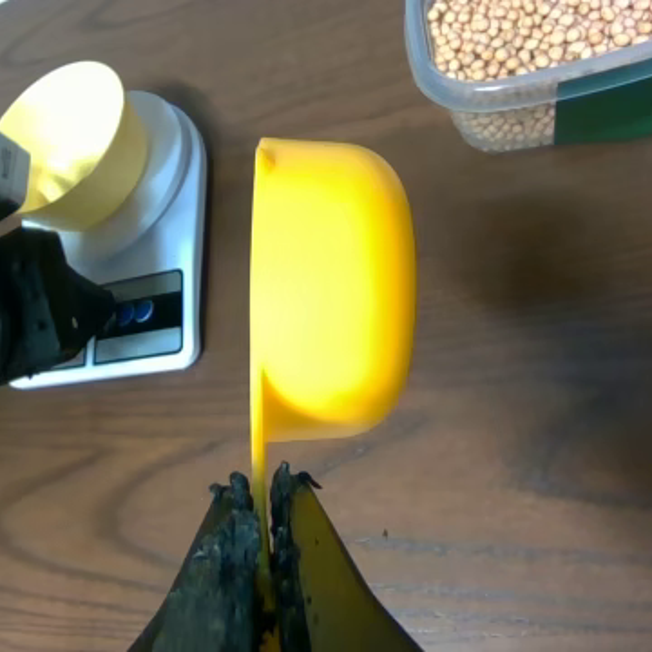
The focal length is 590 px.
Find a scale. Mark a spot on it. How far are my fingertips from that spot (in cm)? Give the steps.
Where the fingertips would meet: at (246, 538), depth ≈ 9.5 cm
Scale: at (134, 254), depth ≈ 39.4 cm
Forward = object depth - fingertip depth = 39.4 - 9.5 = 29.9 cm
Right of the fingertips ≈ -7.5 cm
Down from the fingertips ≈ -8.0 cm
Total distance = √(forward² + right² + down²) = √(29.9² + (-7.5)² + (-8.0)²) = 31.8 cm
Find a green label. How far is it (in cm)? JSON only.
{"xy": [613, 115], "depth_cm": 28.9}
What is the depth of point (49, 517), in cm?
37.0
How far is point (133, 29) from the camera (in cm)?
53.8
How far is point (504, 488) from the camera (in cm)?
27.1
